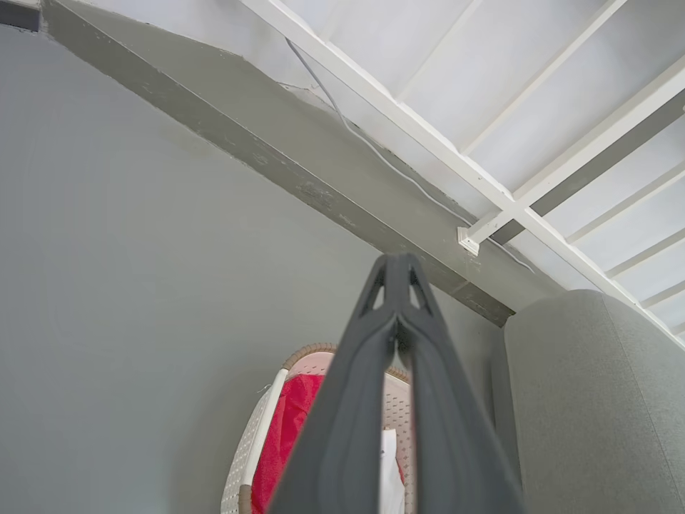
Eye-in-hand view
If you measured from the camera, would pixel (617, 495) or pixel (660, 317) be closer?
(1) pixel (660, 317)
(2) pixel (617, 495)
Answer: 2
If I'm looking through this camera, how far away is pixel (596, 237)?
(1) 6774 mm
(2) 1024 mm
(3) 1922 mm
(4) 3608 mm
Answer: 2
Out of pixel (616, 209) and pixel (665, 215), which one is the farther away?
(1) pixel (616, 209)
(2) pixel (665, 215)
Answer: 2
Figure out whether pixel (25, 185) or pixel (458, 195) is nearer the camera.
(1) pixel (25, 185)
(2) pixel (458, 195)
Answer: 1
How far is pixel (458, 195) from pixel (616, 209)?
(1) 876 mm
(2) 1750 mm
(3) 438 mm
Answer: 3
